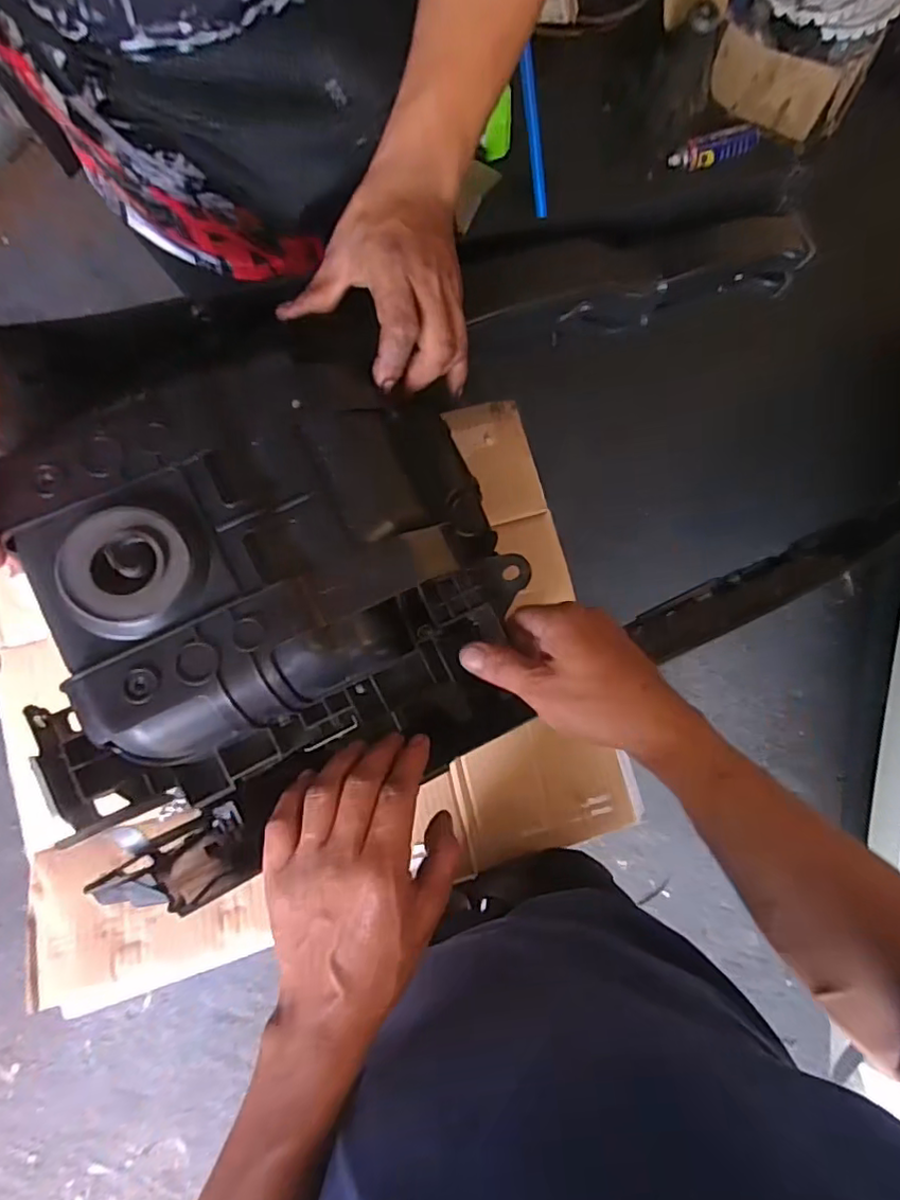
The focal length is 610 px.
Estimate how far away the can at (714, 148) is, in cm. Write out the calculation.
Opposite edges: (666, 164), (762, 133)
Physical size ≈ 23.0 cm
Size in pixels = √((762 − 666)² + (164 − 133)²) = 101 px
Depth = focal length × physical size / size in pixels = 610 × 23.0 / 101 = 138.9 cm
